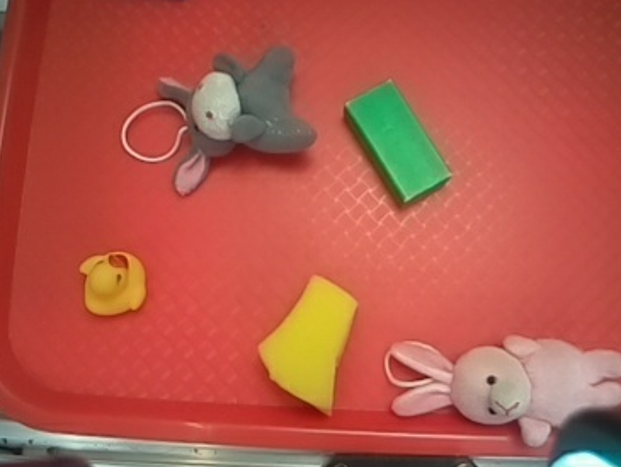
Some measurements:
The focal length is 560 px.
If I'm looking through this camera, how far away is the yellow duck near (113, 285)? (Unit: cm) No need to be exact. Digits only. 28
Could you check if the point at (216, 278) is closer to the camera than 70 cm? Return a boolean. True
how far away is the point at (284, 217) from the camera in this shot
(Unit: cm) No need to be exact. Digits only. 29
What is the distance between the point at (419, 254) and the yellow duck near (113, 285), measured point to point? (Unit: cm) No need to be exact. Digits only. 15
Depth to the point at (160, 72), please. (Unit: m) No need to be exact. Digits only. 0.31
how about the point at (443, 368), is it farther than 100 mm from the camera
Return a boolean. True
